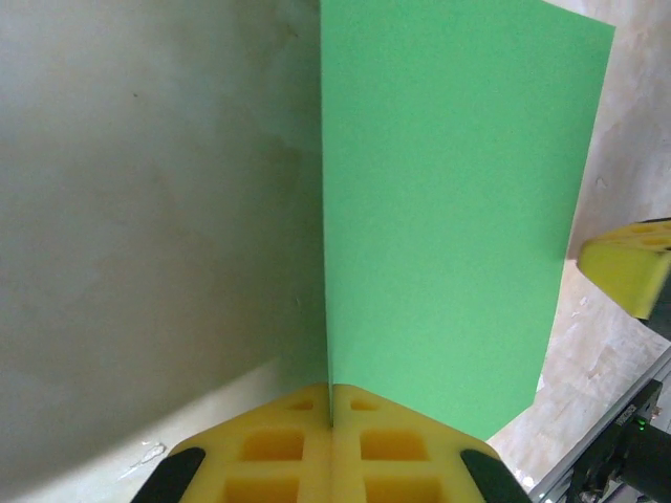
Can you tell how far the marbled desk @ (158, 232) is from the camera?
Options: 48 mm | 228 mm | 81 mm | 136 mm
81 mm
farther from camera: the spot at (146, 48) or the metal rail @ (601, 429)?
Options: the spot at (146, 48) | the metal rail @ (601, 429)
the metal rail @ (601, 429)
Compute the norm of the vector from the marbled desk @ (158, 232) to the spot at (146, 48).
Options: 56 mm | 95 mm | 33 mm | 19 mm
33 mm
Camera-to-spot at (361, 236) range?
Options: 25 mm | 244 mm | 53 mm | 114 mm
114 mm
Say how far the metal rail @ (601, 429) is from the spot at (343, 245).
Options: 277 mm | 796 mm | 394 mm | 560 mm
394 mm
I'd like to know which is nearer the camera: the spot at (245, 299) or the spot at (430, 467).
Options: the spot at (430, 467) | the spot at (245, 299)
the spot at (430, 467)
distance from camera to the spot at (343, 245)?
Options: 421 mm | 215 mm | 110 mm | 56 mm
110 mm
